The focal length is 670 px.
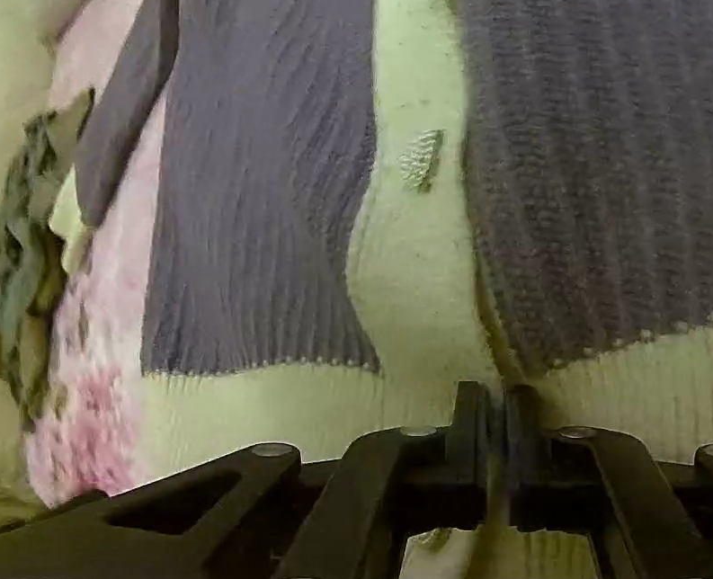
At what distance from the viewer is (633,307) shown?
126 millimetres

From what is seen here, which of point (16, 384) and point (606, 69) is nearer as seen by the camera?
point (606, 69)

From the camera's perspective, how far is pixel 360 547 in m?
0.068

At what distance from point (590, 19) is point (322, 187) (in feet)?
0.362

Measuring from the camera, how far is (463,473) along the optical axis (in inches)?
3.57

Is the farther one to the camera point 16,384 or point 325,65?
point 16,384

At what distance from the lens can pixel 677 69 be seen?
0.115m

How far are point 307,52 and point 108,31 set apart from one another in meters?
0.633

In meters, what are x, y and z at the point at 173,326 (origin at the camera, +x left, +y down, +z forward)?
(0.094, 0.020, 0.328)

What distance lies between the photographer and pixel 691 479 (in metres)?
0.079

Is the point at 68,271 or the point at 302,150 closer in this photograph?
the point at 302,150

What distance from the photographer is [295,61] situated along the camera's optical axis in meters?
0.253

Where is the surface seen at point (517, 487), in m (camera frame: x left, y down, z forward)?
(-0.022, 0.029, 0.089)

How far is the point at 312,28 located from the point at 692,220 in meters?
0.181

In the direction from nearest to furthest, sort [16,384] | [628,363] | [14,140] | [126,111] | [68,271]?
[628,363]
[126,111]
[68,271]
[16,384]
[14,140]

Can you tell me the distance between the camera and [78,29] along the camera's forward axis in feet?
3.195

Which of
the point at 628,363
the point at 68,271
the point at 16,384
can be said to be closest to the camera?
the point at 628,363

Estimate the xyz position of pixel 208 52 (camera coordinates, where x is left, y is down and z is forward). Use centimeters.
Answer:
(8.7, -12.8, 34.7)

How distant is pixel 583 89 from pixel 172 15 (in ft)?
1.251

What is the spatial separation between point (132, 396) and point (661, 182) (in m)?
0.396

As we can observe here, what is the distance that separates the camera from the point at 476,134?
0.157 m

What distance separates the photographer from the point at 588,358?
13.6cm

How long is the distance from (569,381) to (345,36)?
0.485ft
